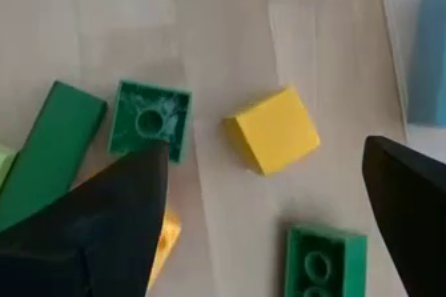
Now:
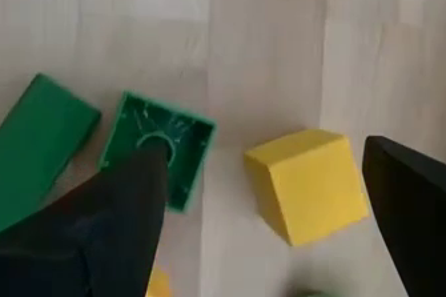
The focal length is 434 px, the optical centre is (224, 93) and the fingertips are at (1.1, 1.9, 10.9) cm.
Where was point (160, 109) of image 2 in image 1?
[149, 90]
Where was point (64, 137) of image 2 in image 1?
[81, 125]
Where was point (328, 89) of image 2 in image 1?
[280, 56]
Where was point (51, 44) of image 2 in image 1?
[61, 59]
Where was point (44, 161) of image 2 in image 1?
[69, 145]
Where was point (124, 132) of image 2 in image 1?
[124, 111]
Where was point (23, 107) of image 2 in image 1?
[48, 107]
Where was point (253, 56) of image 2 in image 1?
[216, 41]
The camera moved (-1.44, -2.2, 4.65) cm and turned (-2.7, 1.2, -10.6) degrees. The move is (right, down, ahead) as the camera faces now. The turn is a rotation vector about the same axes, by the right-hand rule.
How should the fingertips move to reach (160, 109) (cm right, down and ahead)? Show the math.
In image 1: (149, 90)
Lens distortion: small
With the camera's turn undone = (149, 90) rotated by (2.7, -1.2, 10.6) degrees = (143, 55)
Parallax in y = 55 - 109 = -54 px
Pixels from centre = 55 - 93 = -38 px
Depth = (focal length * move down - pixels from centre * move ahead) / parallax = (434 * (-2.2) - (-38) * 4.65) / (-54) = (-954.8 - (-176.7)) / (-54) = -778.1 / (-54) = 14.4 cm
Right of the camera = (x - centre x) * depth / focal length = (160 - 224) * 14.4 / 434 = -2.1 cm
Down from the camera = (y - centre y) * depth / focal length = (109 - 93) * 14.4 / 434 = 0.5 cm
From the fingertips = (right, down, depth) - fingertips = (-2.1, 0.5, 14.4) - (1.1, 1.9, 10.9) = (-3.2, -1.4, 3.5) cm
Would the fingertips close on that exact spot? no
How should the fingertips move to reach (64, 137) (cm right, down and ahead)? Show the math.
In image 1: (81, 125)
Lens distortion: small
With the camera's turn undone = (81, 125) rotated by (2.7, -1.2, 10.6) degrees = (69, 77)
Parallax in y = 77 - 137 = -60 px
Pixels from centre = 77 - 93 = -16 px
Depth = (focal length * move down - pixels from centre * move ahead) / parallax = (434 * (-2.2) - (-16) * 4.65) / (-60) = (-954.8 - (-74.4)) / (-60) = -880.4 / (-60) = 14.7 cm
Right of the camera = (x - centre x) * depth / focal length = (64 - 224) * 14.7 / 434 = -5.4 cm
Down from the camera = (y - centre y) * depth / focal length = (137 - 93) * 14.7 / 434 = 1.5 cm
From the fingertips = (right, down, depth) - fingertips = (-5.4, 1.5, 14.7) - (1.1, 1.9, 10.9) = (-6.5, -0.4, 3.8) cm
Would the fingertips close on that exact spot? no
